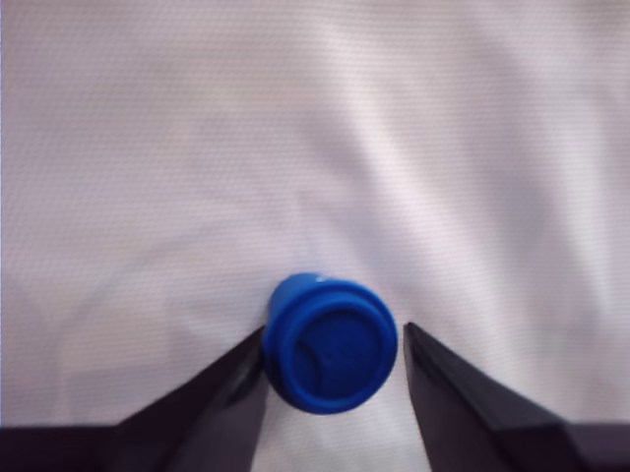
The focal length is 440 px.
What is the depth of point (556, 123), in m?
0.17
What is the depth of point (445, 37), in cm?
15.0
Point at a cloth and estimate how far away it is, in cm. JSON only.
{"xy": [315, 148], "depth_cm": 14.8}
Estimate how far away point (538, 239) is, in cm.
17.3
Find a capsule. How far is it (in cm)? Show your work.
Location: (331, 343)
Edges: (315, 413), (342, 280)
Span in the image = sqrt((342 - 315)**2 + (413 - 280)**2) = 136 px
Actual span ~ 3.4 cm
Depth = focal length * actual span / span in the image = 440 * 3.4 / 136 = 11.0 cm
